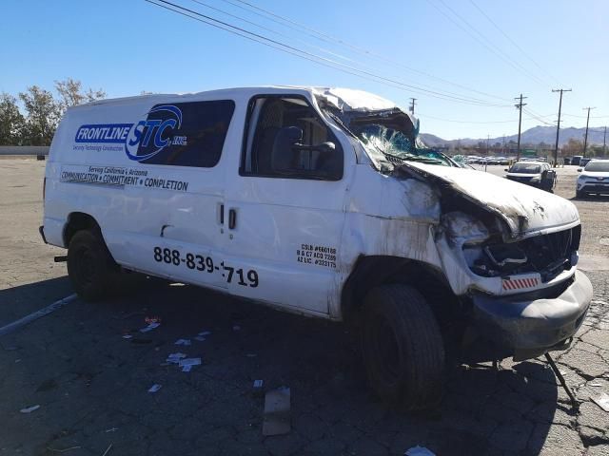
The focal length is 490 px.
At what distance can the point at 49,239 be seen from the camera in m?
6.11

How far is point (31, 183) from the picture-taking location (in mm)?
22578

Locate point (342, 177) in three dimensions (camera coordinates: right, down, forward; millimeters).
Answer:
(268, -363, 3465)

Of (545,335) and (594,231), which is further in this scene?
(594,231)

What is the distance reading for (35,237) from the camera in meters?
9.80

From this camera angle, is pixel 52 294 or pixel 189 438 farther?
pixel 52 294

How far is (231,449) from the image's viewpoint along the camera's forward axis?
295 cm

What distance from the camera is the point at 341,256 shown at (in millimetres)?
3461

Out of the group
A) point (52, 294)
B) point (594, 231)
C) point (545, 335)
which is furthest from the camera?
point (594, 231)

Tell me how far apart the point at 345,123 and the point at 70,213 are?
3733mm

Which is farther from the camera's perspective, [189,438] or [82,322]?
[82,322]

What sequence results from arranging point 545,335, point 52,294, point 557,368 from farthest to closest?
point 52,294 > point 557,368 > point 545,335

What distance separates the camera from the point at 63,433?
3.12 m

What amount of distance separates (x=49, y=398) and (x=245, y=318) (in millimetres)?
2039

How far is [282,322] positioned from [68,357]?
200 centimetres

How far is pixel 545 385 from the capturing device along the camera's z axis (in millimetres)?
3738

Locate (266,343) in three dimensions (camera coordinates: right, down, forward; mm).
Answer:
(-349, 1073, 4512)

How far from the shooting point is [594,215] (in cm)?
1401

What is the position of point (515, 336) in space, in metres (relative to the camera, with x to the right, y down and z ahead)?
(1.25, 0.65, 2.89)

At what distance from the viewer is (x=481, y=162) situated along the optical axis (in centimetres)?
6831

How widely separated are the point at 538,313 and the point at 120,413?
2826mm

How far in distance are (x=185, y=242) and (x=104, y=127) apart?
1893 mm

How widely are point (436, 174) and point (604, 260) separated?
20.7 feet
